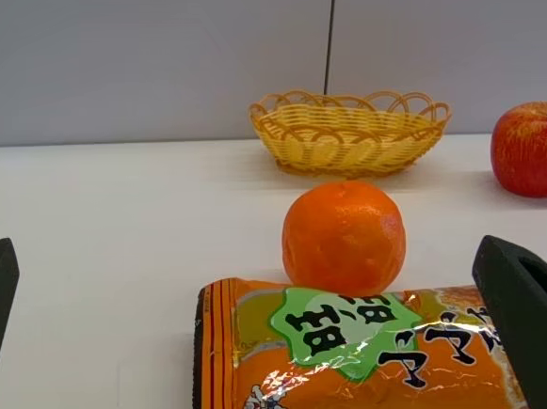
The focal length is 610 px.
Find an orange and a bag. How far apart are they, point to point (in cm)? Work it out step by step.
Orange: pixel (342, 235), depth ≈ 34.8 cm
Bag: pixel (361, 362), depth ≈ 28.2 cm
Gap in the image plane ≈ 6.4 cm
Depth gap = 34.8 - 28.2 = 6.6 cm
Straight-line distance = √(gap in the image plane² + depth gap²) = √(6.4² + 6.6²) = 9.2 cm
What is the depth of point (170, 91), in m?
0.62
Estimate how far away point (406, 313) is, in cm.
30.2
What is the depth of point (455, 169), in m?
0.58
